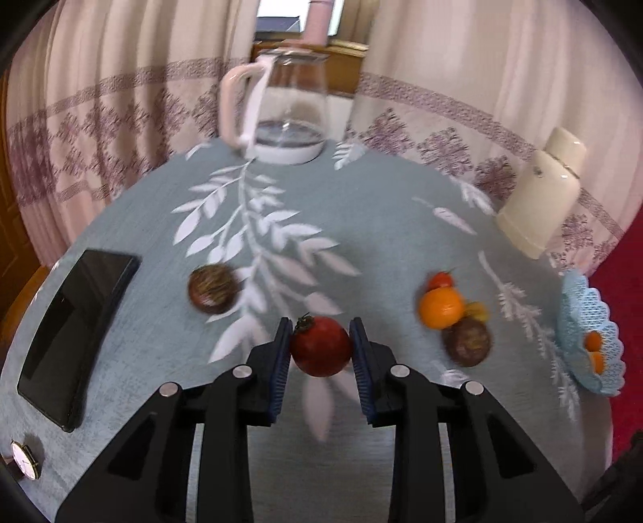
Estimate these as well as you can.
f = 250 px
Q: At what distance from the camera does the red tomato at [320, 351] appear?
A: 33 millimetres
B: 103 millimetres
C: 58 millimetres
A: B: 103 millimetres
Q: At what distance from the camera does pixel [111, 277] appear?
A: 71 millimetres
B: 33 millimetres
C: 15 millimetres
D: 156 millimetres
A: D: 156 millimetres
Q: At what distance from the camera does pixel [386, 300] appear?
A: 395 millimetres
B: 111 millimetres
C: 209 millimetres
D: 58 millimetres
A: C: 209 millimetres
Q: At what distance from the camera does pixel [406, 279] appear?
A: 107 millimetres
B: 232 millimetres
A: B: 232 millimetres
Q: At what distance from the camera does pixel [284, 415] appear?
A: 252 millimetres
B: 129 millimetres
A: B: 129 millimetres
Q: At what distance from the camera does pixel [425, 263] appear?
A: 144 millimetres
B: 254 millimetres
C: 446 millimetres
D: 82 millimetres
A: B: 254 millimetres
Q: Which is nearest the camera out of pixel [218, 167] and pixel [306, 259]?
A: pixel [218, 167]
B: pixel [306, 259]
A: B: pixel [306, 259]
